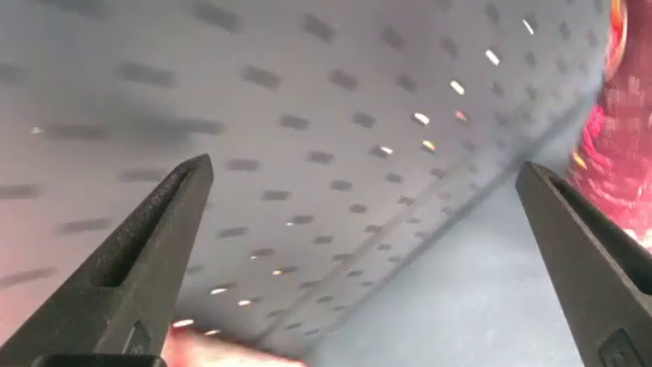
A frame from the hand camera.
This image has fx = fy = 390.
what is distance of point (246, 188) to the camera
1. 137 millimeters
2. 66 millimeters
1. 137 millimeters
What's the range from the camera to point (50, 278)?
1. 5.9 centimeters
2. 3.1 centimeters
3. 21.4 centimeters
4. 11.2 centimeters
4. 11.2 centimeters
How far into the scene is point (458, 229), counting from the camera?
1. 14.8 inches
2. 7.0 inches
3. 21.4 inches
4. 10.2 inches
4. 10.2 inches
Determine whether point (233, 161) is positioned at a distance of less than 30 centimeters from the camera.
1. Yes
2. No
1. Yes
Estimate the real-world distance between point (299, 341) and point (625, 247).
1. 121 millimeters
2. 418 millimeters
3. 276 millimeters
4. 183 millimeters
4. 183 millimeters
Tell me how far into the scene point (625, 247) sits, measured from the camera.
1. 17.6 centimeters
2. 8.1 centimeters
2. 8.1 centimeters
